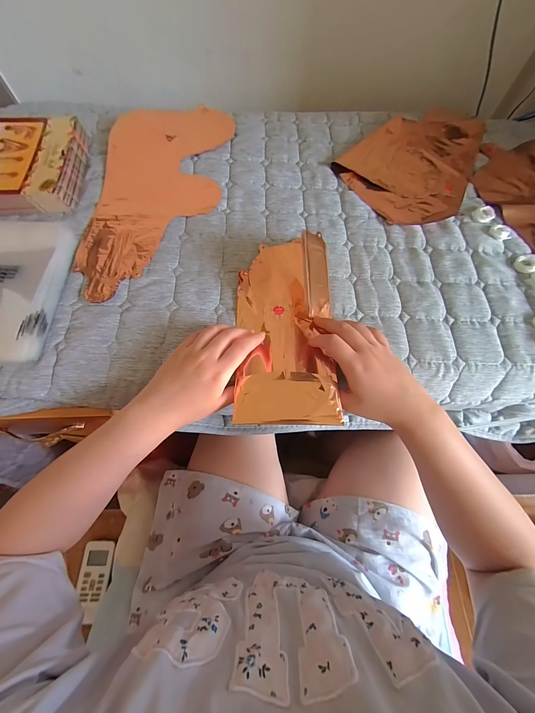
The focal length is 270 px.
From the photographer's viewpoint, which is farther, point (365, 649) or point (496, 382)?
point (496, 382)

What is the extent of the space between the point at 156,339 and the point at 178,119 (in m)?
0.470

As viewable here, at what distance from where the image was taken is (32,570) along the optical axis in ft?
0.877

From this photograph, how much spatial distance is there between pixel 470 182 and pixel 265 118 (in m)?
0.409

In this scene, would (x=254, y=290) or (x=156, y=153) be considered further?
(x=156, y=153)

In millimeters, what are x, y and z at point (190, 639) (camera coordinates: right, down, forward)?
(-66, 243, 235)

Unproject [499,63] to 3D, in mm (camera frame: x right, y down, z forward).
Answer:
(564, -713, 667)

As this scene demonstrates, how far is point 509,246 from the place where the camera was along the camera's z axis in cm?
44.2

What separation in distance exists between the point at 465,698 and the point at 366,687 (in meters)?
0.065

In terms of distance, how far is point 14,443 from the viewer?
0.526 m

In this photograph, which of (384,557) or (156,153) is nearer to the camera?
(384,557)

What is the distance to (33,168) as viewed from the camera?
439mm

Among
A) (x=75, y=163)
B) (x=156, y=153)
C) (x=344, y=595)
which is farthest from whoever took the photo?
(x=156, y=153)

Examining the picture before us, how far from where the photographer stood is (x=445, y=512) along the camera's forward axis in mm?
329

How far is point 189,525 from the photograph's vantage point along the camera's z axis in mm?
448

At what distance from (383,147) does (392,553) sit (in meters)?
0.715

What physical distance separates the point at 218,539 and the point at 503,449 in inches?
34.33

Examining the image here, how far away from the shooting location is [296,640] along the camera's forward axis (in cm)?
24.8

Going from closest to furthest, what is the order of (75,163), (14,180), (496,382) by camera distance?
(496,382) < (14,180) < (75,163)

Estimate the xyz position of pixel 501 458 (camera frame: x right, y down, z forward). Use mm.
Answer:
(701, 307, 822)

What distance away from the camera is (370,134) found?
1.755 ft

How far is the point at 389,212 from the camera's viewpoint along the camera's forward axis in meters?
0.466

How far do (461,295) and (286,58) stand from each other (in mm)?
697
